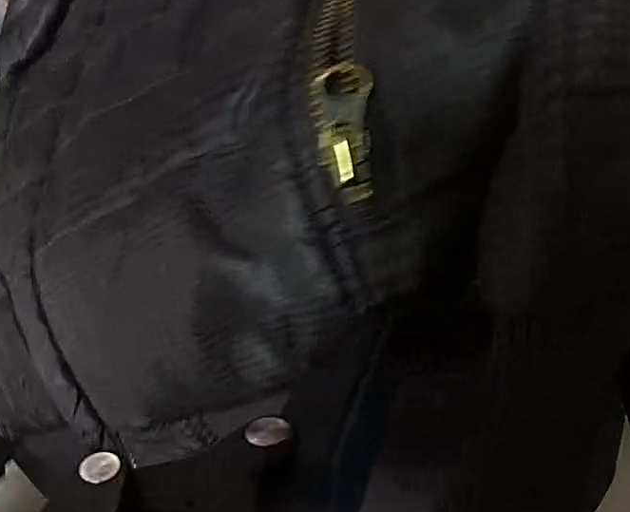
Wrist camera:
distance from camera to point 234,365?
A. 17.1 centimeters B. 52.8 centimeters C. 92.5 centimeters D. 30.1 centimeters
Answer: A
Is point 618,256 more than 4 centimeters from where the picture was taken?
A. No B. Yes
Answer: B
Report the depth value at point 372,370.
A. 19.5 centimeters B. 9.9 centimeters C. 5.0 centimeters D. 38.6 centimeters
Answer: B
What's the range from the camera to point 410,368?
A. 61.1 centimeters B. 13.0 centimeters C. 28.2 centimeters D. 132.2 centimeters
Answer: B
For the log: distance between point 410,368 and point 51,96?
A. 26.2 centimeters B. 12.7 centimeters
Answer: A
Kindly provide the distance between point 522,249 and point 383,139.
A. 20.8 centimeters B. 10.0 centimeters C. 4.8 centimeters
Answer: C
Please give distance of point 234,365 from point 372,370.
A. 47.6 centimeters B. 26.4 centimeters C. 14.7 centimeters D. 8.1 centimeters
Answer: D
